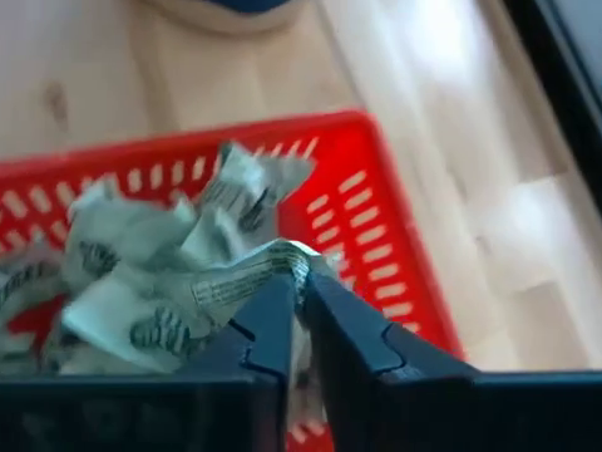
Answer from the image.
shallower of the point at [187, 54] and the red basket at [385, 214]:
the red basket at [385, 214]
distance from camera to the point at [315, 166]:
16.0 centimetres
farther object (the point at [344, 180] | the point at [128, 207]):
the point at [344, 180]
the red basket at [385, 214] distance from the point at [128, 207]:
8.5 centimetres
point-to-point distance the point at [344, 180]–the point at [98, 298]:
9.6 centimetres
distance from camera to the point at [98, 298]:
10.3 centimetres
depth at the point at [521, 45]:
27.0 centimetres
